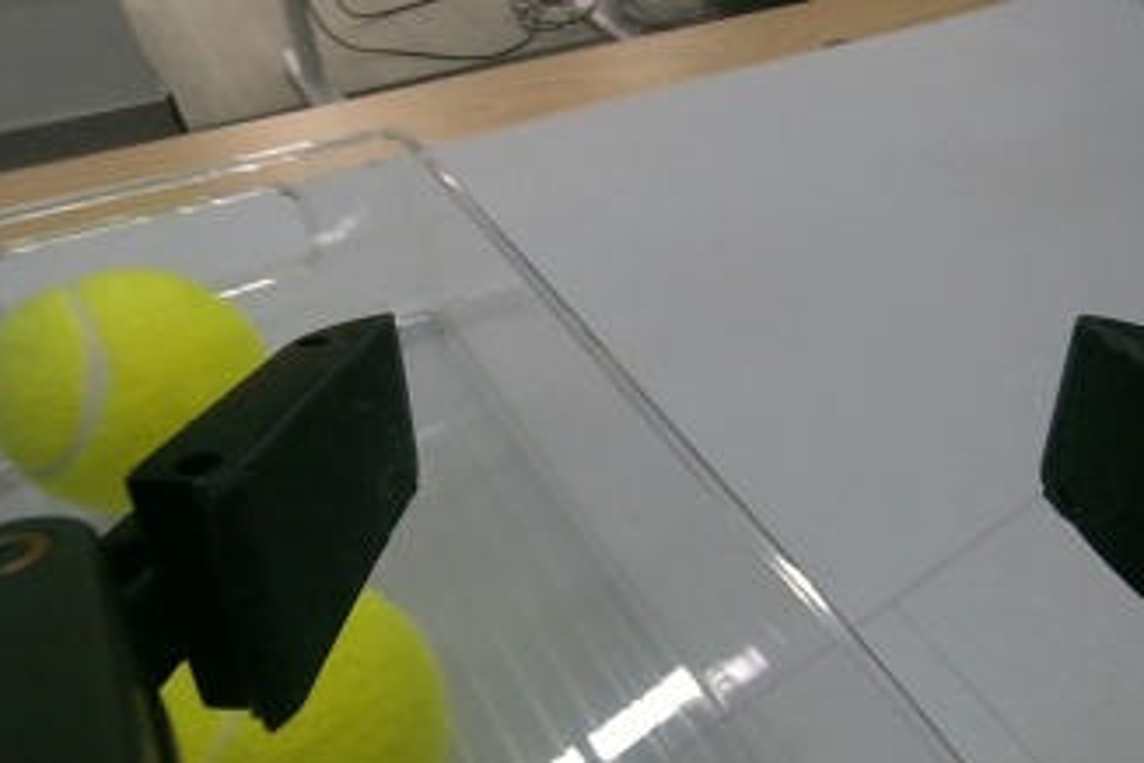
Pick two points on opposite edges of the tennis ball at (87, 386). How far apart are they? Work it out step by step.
Physical span ≈ 5.7 cm
Endpoints: (19, 463), (183, 281)
Span in the image = sqrt((183 - 19)^2 + (463 - 281)^2) = 245 px
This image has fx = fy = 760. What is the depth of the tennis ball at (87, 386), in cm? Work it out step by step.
Distance = focal length * physical span / span in the image = 760 * 5.7 / 245 = 17.7 cm
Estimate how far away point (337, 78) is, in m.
1.69
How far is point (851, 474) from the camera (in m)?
0.26
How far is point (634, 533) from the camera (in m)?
0.23
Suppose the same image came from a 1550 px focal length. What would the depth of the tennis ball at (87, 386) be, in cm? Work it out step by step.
Distance = focal length * physical span / span in the image = 1550 * 5.7 / 245 = 36.1 cm
